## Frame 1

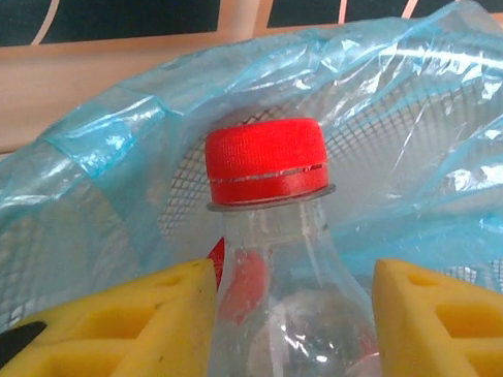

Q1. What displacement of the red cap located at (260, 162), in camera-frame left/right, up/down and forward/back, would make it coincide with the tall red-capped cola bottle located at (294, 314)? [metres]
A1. right by 0.008, down by 0.035 and forward by 0.003

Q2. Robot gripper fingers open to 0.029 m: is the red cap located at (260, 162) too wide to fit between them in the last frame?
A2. No.

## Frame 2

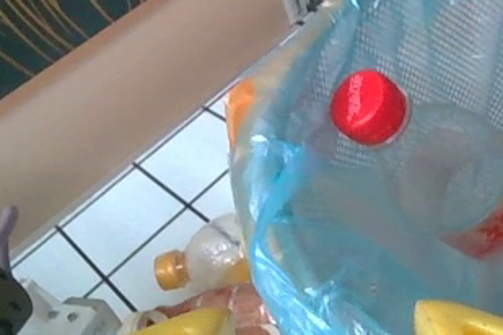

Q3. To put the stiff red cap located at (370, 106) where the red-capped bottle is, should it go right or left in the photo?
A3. right

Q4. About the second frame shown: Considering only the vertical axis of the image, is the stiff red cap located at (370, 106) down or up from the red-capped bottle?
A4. up

